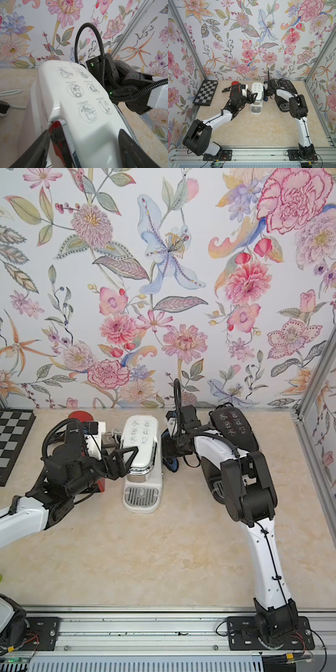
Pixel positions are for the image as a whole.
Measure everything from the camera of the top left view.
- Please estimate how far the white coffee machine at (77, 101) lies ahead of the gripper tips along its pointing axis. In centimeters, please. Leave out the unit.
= 2.5
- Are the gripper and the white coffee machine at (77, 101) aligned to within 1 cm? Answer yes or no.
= no
